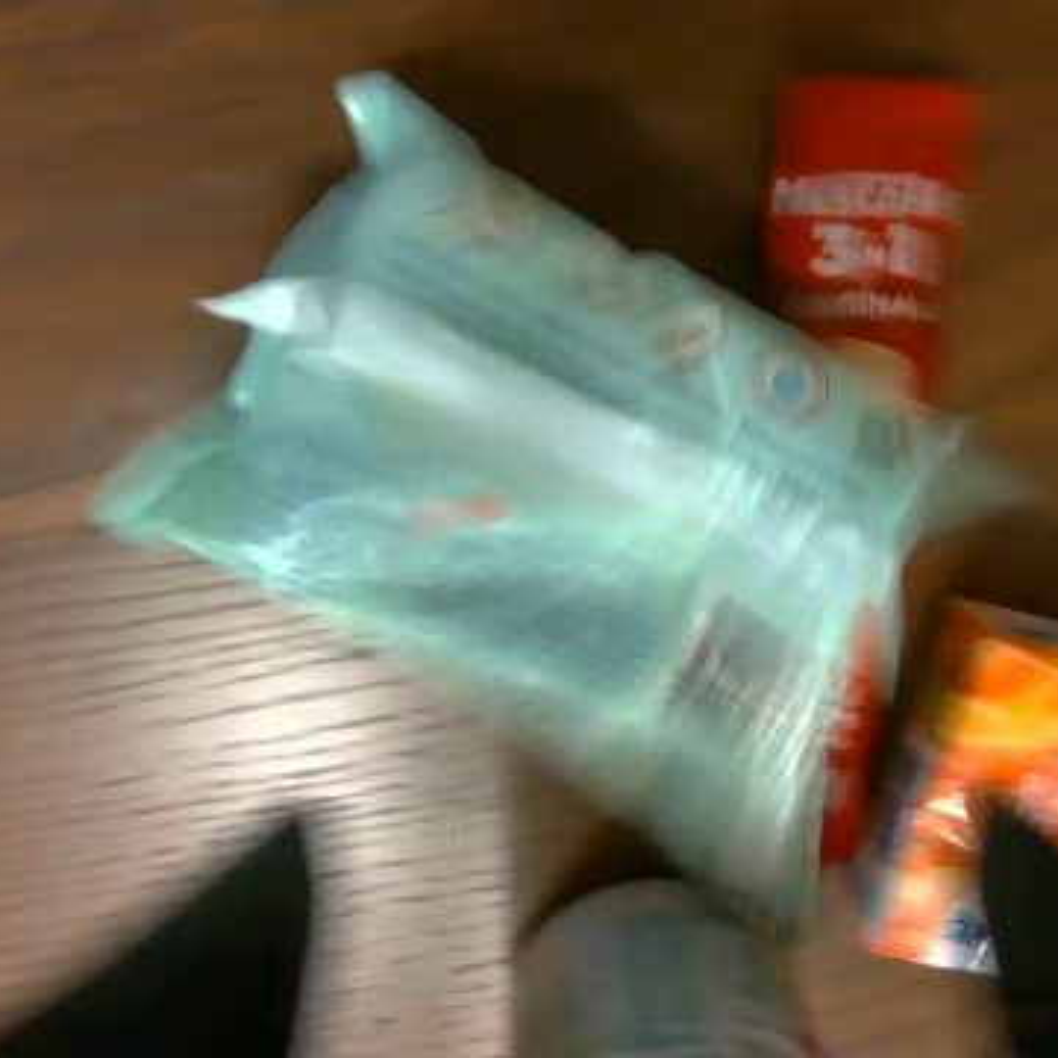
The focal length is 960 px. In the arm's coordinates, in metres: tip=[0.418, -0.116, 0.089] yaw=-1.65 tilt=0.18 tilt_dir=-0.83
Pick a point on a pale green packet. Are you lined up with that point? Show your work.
Pale green packet: pixel (548, 559)
Where the gripper would land: (577, 617)
Gap right in the picture: about -0.005 m
Gap up in the picture: about 0.011 m
Picture right, in the arm's axes = (cos(yaw), sin(yaw)) = (cos(-1.65), sin(-1.65)) = (-0.079, -0.997)
Picture up, in the arm's axes = (-sin(yaw), cos(yaw)) = (0.997, -0.079)
Move = gap right * picture right + gap up * picture up = -0.005 * (-0.079, -0.997) + 0.011 * (0.997, -0.079) = (0.011, 0.004) m
New position = tip + move = (0.418, -0.116) + (0.011, 0.004) = (0.429, -0.112) m
Distance to move = sqrt(0.011^2 + 0.004^2) = 0.012 m
Lined up (within 0.02 m)? 0.012 < 0.02, so yes
